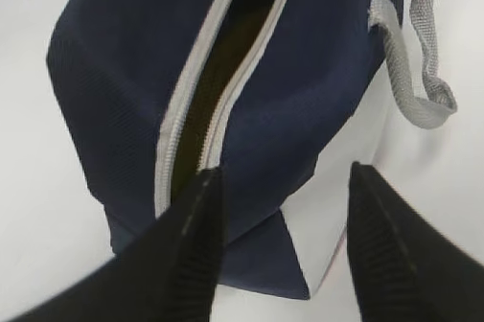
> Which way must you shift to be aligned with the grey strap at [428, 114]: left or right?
right
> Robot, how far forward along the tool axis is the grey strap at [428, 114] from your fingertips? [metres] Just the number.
0.121
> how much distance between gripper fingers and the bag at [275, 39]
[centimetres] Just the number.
9.7
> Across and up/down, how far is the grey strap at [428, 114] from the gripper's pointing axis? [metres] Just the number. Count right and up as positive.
[0.078, -0.037]
